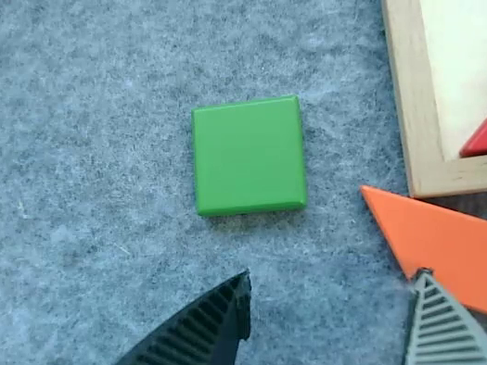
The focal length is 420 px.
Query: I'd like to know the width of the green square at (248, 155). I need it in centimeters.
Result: I'd say 3.4cm.
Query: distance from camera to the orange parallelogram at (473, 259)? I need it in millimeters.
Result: Depth: 117mm.
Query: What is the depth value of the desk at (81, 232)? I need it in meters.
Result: The depth is 0.144m.
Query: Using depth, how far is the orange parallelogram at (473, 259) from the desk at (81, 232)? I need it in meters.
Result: Somewhere around 0.124m.
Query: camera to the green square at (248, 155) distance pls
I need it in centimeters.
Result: Close to 12.9cm.
